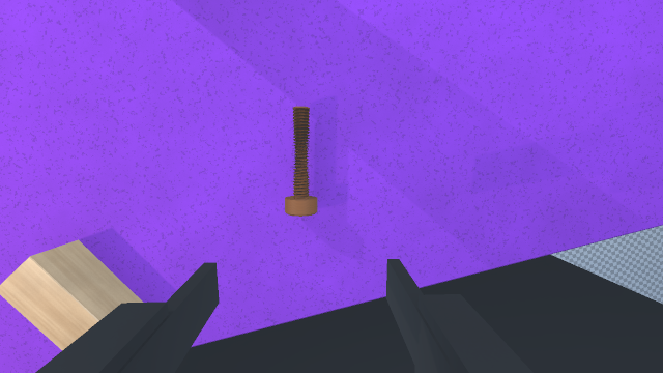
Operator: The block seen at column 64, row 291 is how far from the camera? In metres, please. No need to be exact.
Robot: 0.23m
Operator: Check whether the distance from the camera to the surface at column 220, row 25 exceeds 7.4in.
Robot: yes
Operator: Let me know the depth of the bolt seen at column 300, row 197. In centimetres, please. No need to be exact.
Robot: 25cm
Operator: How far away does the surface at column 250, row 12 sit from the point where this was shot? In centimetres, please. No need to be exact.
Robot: 25cm
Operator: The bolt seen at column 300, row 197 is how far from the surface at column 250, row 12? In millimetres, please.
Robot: 177mm
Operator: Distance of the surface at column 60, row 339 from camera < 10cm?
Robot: no
